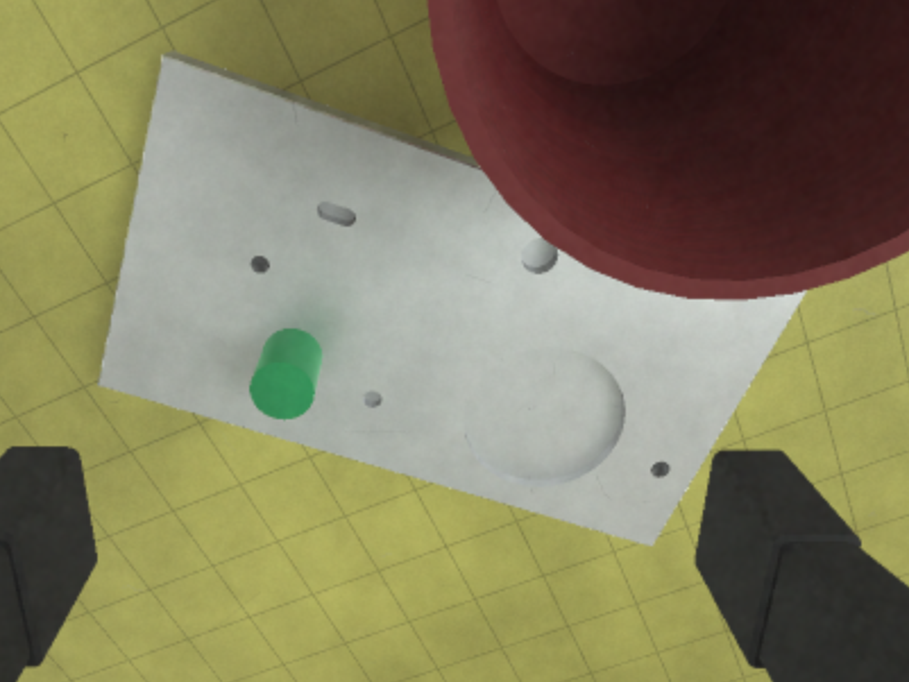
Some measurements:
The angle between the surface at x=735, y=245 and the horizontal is 82 degrees.
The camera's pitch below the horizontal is 65 degrees.
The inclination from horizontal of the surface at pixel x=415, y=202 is 0 degrees.
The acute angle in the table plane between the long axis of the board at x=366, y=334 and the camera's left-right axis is 20 degrees.
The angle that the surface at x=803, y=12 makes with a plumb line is 8 degrees.
